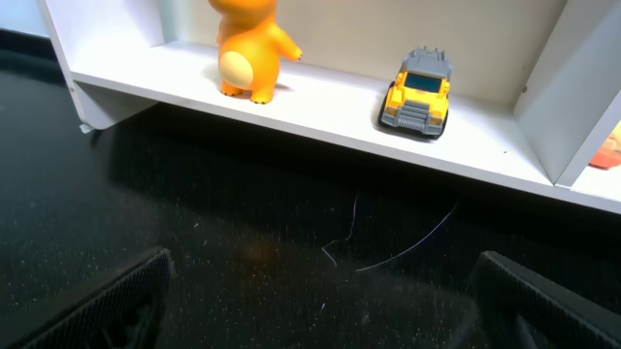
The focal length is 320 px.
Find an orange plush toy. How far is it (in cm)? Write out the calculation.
Position in the image: (253, 40)
Endpoints: (219, 54), (295, 44)
Apparent size = sqrt((295 - 219)^2 + (54 - 44)^2) = 77 px
Physical size: about 7.8 cm
Depth = focal length * physical size / apparent size = 320 * 7.8 / 77 = 32.4 cm
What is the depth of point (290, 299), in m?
0.253
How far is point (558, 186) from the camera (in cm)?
26.5
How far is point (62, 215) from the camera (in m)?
0.305
